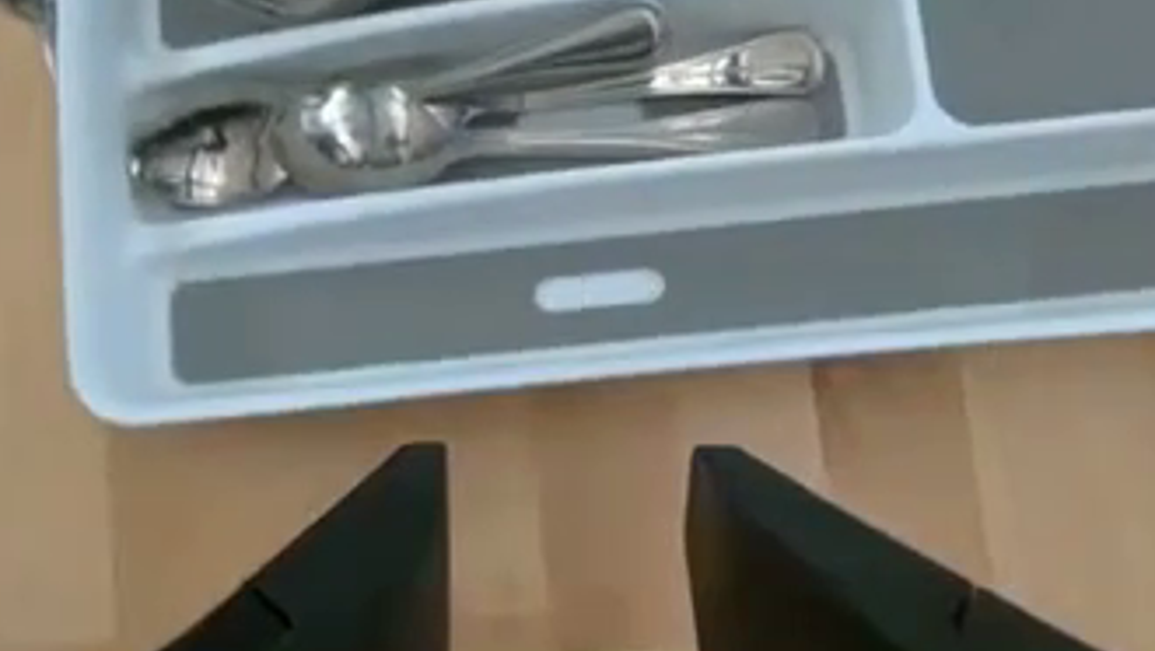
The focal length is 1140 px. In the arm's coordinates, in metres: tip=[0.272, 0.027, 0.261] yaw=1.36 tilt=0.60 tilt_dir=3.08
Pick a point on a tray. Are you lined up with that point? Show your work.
Tray: pixel (712, 320)
Where the gripper would land if it went straight down: (586, 568)
Gap right in the picture ≈ 0.042 m
Gap up in the picture ≈ 0.080 m
Picture right, in the arm's axes = (cos(yaw), sin(yaw)) = (cos(1.36), sin(1.36)) = (0.209, 0.978)
Picture up, in the arm's axes = (-sin(yaw), cos(yaw)) = (-0.978, 0.209)
Move = gap right × picture right + gap up × picture up = 0.042 × (0.209, 0.978) + 0.080 × (-0.978, 0.209) = (-0.069, 0.058) m
Goal = tip + move = (0.272, 0.027) + (-0.069, 0.058) = (0.203, 0.085) m
Length of the move = √((-0.069)² + 0.058²) = 0.090 m
Lined up (within 0.02 m)? 0.090 ≥ 0.02, so no
